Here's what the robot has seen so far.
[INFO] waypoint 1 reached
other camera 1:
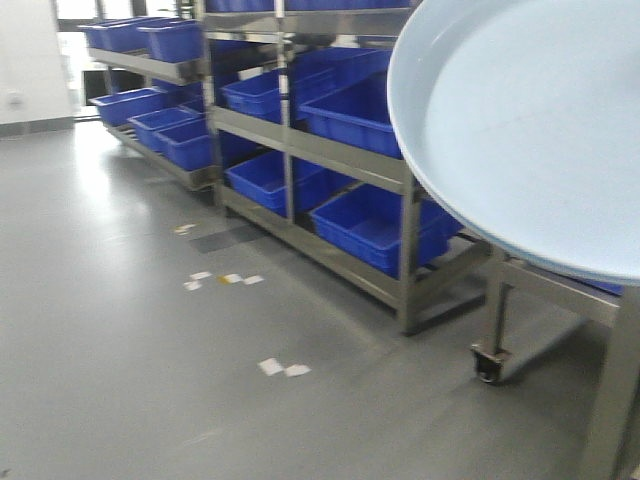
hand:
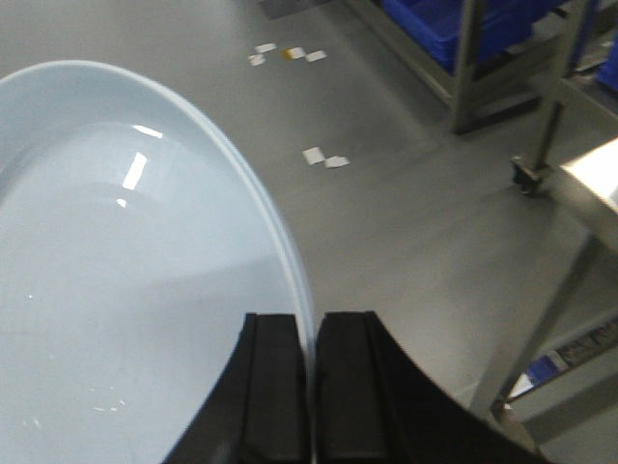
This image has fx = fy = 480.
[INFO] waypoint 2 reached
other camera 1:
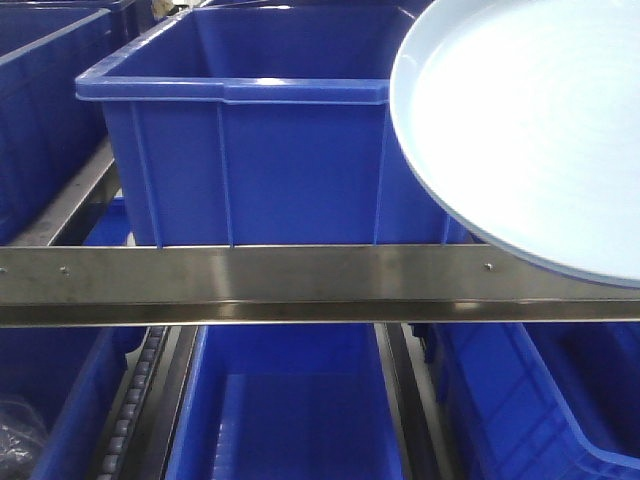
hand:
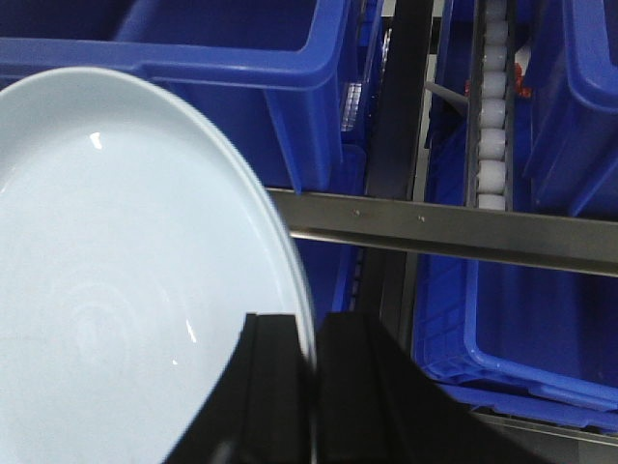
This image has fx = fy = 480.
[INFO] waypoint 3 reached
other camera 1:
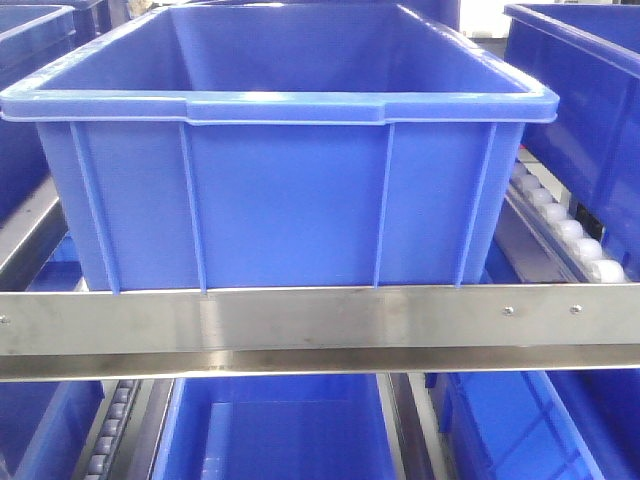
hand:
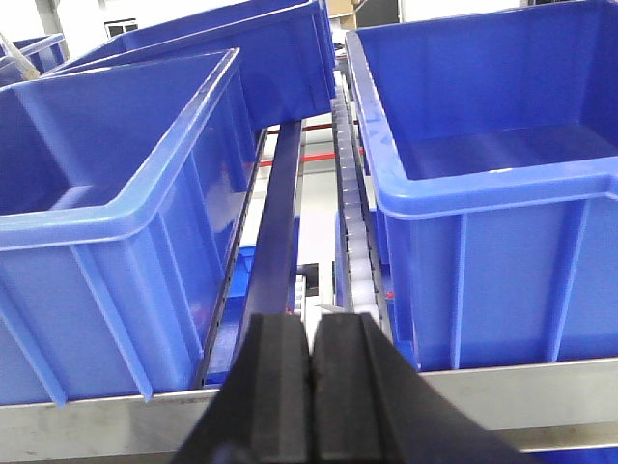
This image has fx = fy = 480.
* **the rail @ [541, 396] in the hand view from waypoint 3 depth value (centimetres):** 35.0
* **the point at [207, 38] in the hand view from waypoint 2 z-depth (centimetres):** 59.2
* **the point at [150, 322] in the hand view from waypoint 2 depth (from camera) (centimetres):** 14.8
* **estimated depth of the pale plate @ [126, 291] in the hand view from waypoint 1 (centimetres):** 15.9
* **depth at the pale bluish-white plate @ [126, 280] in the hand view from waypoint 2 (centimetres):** 15.2
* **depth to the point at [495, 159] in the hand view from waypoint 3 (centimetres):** 63.1
